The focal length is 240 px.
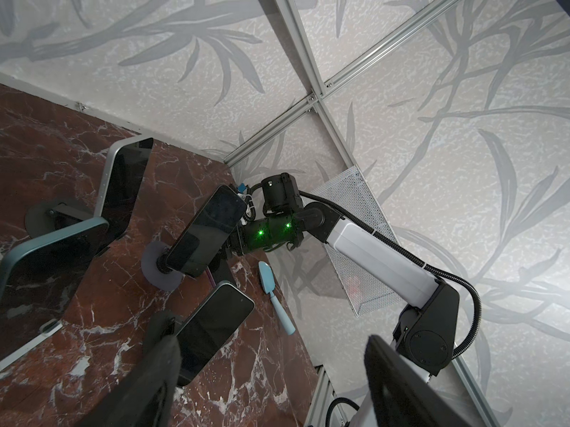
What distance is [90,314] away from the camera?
0.283 meters

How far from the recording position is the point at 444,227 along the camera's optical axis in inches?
26.94

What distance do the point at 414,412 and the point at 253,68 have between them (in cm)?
64.4

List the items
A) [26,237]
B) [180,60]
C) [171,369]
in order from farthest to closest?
[180,60] > [26,237] > [171,369]

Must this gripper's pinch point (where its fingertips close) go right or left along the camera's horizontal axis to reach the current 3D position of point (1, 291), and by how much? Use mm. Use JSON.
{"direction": "left", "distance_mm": 174}

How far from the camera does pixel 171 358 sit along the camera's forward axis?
8.6 centimetres

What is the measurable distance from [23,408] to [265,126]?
2.565 ft

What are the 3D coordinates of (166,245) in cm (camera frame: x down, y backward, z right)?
(5.5, -43.6, -22.1)

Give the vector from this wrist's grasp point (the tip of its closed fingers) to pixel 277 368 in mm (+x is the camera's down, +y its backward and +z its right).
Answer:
(296, -477, -14)

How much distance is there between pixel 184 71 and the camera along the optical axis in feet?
1.593

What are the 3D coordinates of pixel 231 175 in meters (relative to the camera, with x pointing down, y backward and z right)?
(-0.124, -0.814, -0.187)

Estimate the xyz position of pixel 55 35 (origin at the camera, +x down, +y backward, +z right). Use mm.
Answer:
(-243, -328, -334)

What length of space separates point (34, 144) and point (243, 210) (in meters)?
0.303

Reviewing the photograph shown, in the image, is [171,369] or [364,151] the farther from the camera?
[364,151]

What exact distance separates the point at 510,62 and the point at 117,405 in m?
0.935

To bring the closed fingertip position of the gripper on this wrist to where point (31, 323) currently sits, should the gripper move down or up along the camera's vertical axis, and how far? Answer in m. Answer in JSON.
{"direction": "down", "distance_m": 0.040}

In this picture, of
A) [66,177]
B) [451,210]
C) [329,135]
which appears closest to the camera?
[66,177]

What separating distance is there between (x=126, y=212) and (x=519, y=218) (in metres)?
0.860

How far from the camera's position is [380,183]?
73.7cm

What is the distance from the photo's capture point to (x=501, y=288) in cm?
64.5

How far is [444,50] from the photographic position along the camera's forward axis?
681 millimetres

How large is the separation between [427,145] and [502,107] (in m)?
0.180

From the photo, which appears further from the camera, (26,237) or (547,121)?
(547,121)

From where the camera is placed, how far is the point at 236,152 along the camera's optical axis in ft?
2.823

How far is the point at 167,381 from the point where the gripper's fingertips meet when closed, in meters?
0.039

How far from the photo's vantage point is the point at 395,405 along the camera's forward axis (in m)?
0.075
